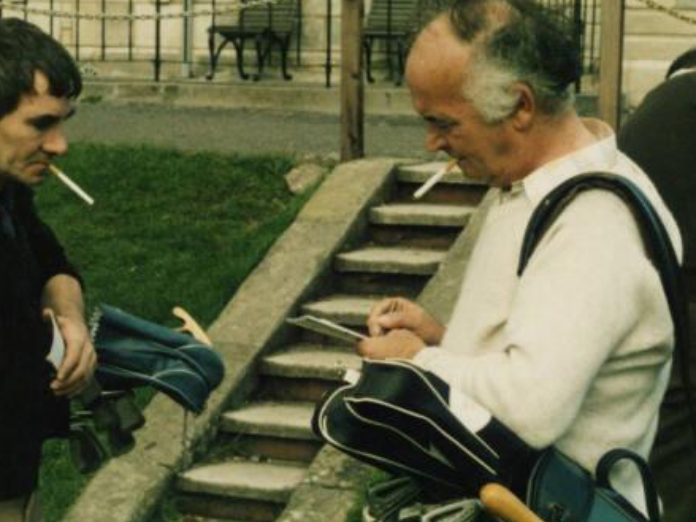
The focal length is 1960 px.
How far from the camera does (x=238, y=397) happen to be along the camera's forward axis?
26.8ft

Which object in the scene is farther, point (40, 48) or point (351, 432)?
point (40, 48)

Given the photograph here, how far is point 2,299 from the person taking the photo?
3741mm

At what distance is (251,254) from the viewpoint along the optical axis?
9169 millimetres

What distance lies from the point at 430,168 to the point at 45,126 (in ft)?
19.5

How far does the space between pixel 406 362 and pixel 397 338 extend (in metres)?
0.18

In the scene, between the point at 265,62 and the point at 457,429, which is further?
the point at 265,62

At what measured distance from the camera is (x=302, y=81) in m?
17.7

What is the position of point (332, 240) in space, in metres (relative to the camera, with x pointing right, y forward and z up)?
(-0.07, 9.02, 0.09)

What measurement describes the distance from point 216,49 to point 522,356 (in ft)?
50.5

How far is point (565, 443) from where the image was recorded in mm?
3184

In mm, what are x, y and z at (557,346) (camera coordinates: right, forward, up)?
(320, 3005, -131)

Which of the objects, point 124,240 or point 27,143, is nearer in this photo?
point 27,143

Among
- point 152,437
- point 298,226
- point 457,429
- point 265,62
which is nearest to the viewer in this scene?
point 457,429

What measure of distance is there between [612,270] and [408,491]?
50 centimetres

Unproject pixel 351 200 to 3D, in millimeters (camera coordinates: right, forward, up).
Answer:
(15, 9398, 288)

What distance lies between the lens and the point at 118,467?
771cm

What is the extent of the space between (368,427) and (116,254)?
649 centimetres

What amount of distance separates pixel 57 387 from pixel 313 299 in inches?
193

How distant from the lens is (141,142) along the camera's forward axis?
11835 mm

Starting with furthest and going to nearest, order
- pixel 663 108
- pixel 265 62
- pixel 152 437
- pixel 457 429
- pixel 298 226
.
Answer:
pixel 265 62 > pixel 298 226 > pixel 152 437 > pixel 663 108 > pixel 457 429

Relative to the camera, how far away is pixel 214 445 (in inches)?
315

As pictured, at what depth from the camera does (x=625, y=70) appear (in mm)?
16156
